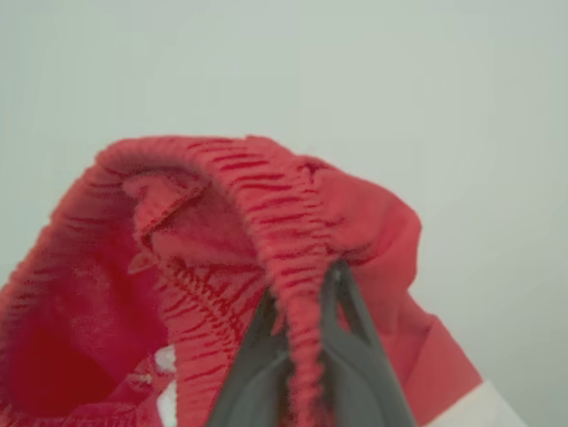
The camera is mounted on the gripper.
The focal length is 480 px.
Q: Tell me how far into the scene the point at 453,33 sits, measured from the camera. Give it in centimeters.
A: ~38.4cm
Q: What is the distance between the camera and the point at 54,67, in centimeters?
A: ~50.1cm
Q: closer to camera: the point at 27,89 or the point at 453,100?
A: the point at 453,100
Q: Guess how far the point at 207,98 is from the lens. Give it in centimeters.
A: ~46.2cm
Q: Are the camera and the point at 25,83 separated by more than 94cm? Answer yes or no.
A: no
